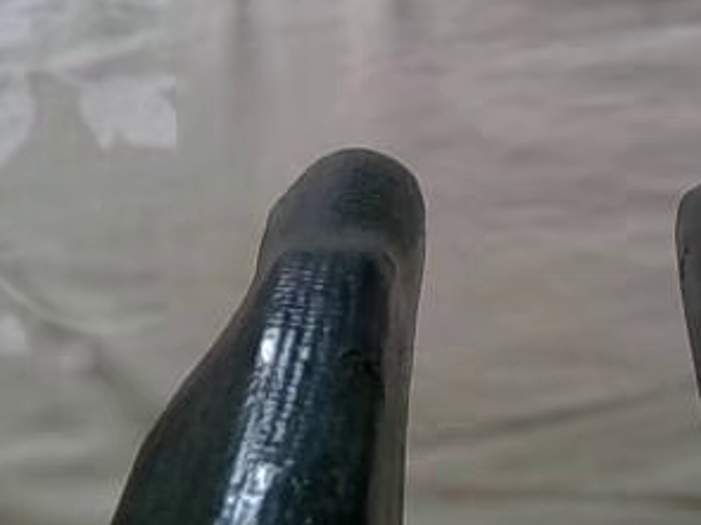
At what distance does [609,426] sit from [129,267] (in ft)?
0.464

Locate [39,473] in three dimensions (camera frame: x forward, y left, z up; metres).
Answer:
(0.258, 0.076, -0.051)

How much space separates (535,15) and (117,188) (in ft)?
0.478

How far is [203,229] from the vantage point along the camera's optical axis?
0.290 meters

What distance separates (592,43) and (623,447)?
0.136 meters

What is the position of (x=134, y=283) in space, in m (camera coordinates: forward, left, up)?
(0.283, 0.060, -0.005)

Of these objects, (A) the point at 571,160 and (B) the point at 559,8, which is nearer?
(A) the point at 571,160

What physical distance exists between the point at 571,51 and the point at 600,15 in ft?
0.063

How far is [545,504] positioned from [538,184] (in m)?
0.093

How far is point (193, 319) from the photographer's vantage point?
0.273 metres

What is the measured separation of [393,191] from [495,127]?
204 millimetres

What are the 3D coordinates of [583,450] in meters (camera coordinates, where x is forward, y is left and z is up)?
(0.233, -0.056, -0.045)

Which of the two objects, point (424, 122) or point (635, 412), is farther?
point (424, 122)

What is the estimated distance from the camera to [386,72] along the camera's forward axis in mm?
311

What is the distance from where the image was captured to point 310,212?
87mm

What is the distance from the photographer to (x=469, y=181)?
282 mm

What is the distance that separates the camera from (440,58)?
1.019 feet

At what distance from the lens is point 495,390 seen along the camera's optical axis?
24.6 cm

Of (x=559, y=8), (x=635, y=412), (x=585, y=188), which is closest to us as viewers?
(x=635, y=412)

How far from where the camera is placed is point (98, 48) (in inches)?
13.38

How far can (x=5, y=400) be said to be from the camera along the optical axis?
27.1cm

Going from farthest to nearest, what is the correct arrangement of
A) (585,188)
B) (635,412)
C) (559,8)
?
1. (559,8)
2. (585,188)
3. (635,412)
